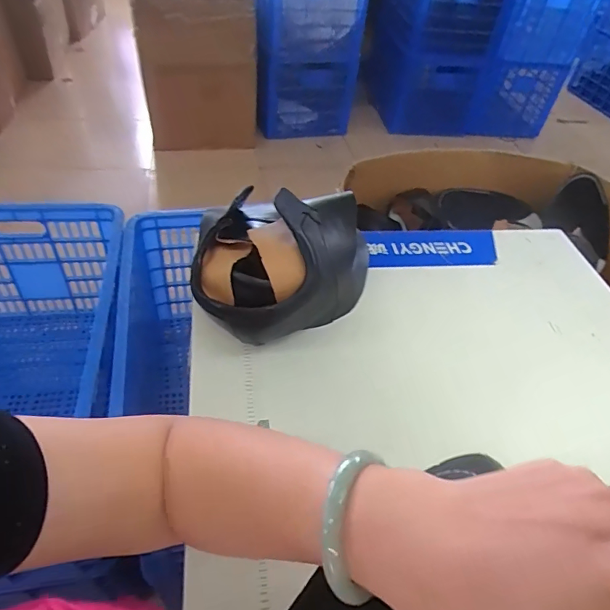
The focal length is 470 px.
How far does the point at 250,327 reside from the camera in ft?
1.433

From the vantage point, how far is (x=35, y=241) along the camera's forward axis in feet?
3.061

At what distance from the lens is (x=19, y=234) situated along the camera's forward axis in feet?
3.013

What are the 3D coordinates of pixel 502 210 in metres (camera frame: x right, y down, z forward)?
(0.477, -0.227, 1.127)

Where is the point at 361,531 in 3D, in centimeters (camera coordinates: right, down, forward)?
(2.2, 8.9, 18.4)

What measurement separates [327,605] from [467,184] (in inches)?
43.96

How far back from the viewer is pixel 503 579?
15.1 cm

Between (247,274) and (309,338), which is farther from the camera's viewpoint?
(309,338)

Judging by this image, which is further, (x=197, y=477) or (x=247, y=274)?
(x=247, y=274)

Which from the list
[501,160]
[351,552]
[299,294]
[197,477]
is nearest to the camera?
[351,552]

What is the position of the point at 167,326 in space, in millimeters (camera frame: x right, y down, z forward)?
(-315, 49, 1065)

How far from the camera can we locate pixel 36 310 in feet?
3.431

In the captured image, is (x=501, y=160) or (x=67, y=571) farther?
(x=501, y=160)

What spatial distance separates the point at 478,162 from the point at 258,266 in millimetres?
882

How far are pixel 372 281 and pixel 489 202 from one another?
67.7 centimetres

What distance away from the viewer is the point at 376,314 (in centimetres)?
54.8

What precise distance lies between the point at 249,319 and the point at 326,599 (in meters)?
0.241

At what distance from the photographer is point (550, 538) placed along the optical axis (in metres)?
0.155

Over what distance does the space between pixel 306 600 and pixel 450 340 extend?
14.45 inches

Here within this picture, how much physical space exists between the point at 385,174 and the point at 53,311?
82.4 centimetres

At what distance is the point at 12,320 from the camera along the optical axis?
3.429 ft

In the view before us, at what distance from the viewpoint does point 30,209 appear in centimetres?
88.9

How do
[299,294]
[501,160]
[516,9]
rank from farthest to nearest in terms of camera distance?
[516,9], [501,160], [299,294]
